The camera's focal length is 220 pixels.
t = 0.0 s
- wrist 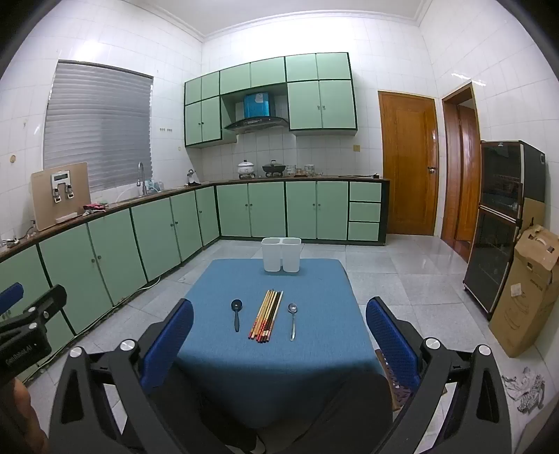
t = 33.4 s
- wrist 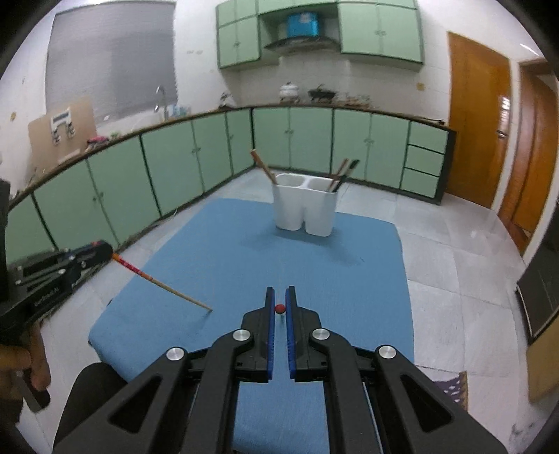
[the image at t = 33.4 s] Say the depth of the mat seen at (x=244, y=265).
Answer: It's roughly 0.44 metres from the lens.
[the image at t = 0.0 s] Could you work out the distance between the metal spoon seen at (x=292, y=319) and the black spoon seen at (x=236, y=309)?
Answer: I get 0.18 metres.
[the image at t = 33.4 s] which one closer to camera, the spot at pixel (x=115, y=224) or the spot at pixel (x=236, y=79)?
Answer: The spot at pixel (x=115, y=224), by the look of it.
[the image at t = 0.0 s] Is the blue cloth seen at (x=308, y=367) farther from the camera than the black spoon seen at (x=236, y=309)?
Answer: No.
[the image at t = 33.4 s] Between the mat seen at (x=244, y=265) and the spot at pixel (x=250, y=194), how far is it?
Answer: ~1.58 metres
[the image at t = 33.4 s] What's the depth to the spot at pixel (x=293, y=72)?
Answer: Depth: 2.12 metres.
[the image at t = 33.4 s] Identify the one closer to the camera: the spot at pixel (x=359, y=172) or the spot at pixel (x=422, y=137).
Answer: The spot at pixel (x=422, y=137).
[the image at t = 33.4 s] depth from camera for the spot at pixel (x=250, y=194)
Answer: Somewhere near 1.94 metres.
